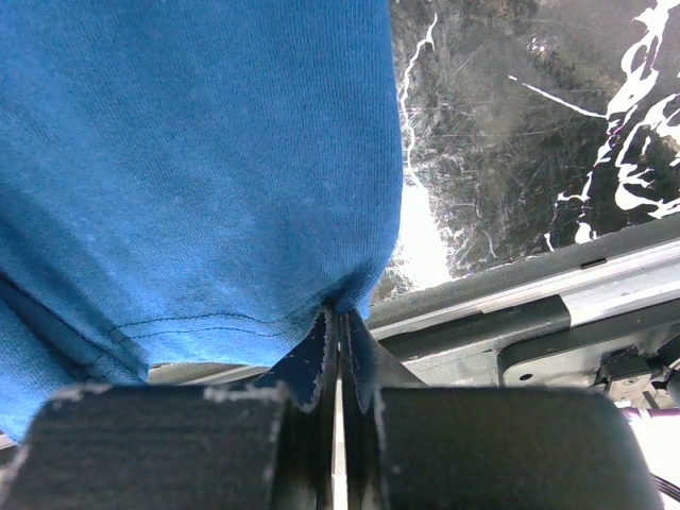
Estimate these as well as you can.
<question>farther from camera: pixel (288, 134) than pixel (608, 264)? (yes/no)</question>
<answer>no</answer>
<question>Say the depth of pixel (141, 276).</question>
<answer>The camera is 12.5 centimeters from pixel (141, 276).</answer>
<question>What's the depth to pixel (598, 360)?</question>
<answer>18.4 centimeters.</answer>
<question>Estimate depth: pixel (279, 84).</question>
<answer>9.1 centimeters or so.</answer>
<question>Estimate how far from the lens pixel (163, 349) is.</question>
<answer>Close to 14.6 centimeters.</answer>
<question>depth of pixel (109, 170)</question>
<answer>Looks like 10.0 centimeters.</answer>
